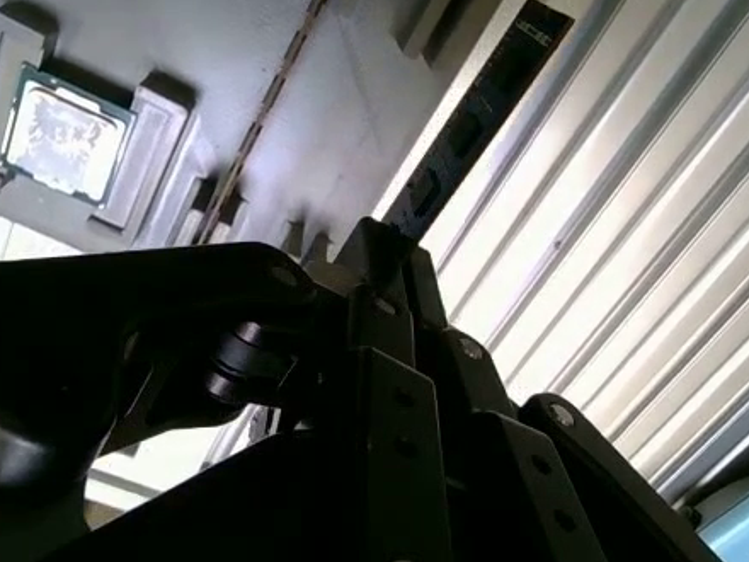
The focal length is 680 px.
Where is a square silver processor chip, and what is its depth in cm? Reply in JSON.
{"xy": [67, 133], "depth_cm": 21.7}
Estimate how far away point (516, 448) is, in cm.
9.1
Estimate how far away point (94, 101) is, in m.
0.214
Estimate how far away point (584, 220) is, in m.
0.257
